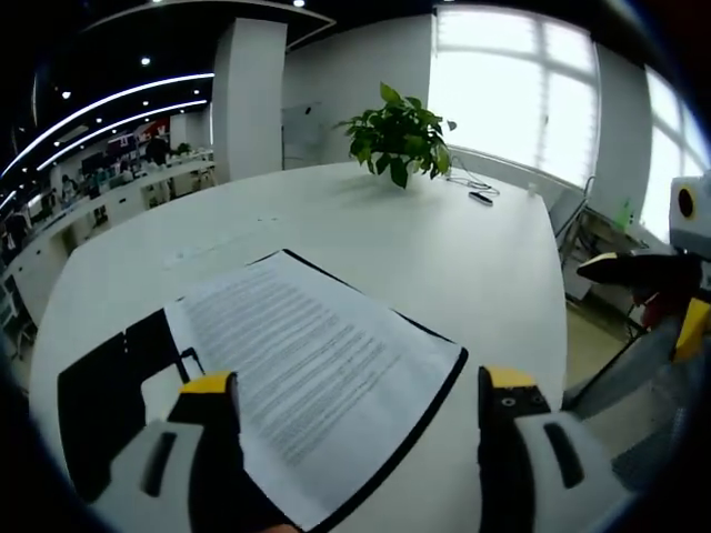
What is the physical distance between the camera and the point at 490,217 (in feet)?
2.068

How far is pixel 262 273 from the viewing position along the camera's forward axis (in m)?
0.311

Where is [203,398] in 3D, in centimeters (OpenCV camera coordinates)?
(-6.3, 5.4, 6.9)

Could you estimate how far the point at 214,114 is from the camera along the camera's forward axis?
2.017 metres

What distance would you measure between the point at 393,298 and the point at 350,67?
319.6 centimetres

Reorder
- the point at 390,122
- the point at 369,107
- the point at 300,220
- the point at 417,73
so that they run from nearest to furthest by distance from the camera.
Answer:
1. the point at 300,220
2. the point at 390,122
3. the point at 417,73
4. the point at 369,107

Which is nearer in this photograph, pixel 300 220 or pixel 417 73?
pixel 300 220

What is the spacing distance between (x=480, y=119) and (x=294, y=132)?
2530mm

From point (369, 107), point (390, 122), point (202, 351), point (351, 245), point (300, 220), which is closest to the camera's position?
point (202, 351)

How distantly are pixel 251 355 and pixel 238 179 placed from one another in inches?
108.08

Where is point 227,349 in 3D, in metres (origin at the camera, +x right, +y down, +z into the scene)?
(-0.131, 0.083, 0.197)

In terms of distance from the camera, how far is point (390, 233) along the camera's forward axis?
461 millimetres

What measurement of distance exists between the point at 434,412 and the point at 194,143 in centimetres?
726.2

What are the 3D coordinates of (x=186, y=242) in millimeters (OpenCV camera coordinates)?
(-369, -51, 401)

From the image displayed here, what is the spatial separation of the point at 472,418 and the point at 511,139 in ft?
7.659

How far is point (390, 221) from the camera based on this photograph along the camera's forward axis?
519 mm

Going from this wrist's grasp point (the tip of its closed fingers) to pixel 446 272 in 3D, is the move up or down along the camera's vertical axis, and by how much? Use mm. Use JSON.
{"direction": "up", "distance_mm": 49}

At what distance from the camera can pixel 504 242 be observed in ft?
1.560

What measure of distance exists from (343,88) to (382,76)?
1.913ft

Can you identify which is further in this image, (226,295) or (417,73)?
(417,73)

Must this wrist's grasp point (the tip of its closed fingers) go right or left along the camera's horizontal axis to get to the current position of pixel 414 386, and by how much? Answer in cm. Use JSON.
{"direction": "right", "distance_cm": 4.5}

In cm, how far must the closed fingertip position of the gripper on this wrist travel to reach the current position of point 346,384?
7.7

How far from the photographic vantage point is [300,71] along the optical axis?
2.594 metres

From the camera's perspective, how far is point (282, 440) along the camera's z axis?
0.432 ft

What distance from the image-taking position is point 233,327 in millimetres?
223

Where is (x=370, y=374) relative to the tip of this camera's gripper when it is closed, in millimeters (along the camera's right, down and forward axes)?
(7, 36, 73)

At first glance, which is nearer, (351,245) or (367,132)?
(351,245)
